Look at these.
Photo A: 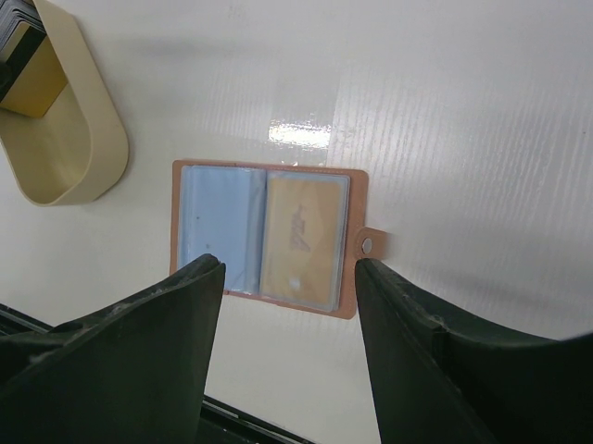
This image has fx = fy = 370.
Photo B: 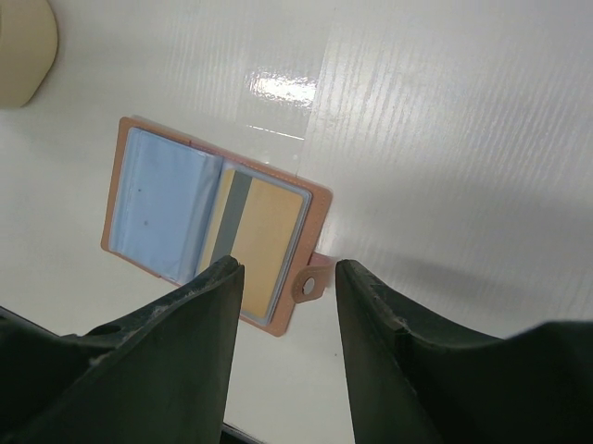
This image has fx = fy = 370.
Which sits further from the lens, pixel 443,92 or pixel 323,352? pixel 323,352
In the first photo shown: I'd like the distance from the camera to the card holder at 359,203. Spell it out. two hundred forty-nine millimetres
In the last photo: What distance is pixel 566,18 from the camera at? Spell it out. one hundred seventy-one millimetres
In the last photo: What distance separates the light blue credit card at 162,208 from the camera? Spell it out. two hundred forty-five millimetres
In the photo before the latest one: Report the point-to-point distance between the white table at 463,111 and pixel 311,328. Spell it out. one hundred eighty-one millimetres
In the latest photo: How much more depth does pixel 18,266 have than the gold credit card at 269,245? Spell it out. seventy-five millimetres
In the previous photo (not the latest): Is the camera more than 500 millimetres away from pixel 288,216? no
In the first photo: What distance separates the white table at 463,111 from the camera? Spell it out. two hundred twenty-seven millimetres
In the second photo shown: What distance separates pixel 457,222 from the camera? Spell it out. one hundred ninety-seven millimetres
